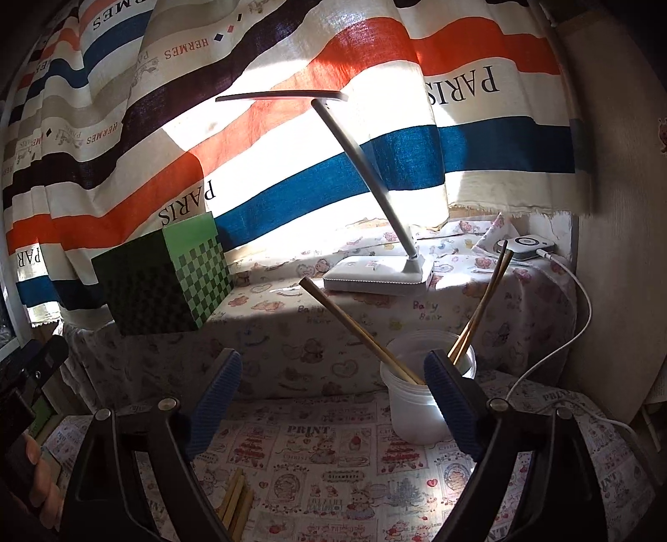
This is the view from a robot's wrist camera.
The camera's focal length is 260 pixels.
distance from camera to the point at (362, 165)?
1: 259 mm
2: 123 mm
1: 259 mm
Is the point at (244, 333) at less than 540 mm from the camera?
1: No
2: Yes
2: Yes
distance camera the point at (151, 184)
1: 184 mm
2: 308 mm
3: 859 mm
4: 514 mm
2: 308 mm
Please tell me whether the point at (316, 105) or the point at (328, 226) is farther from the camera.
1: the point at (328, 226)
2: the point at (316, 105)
1: the point at (328, 226)
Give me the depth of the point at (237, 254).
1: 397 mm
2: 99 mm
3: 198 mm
1: 397 mm
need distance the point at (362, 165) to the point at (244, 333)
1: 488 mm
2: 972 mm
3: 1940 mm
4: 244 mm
4: 244 mm
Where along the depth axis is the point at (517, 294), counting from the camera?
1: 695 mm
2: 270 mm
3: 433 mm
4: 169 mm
2: 270 mm
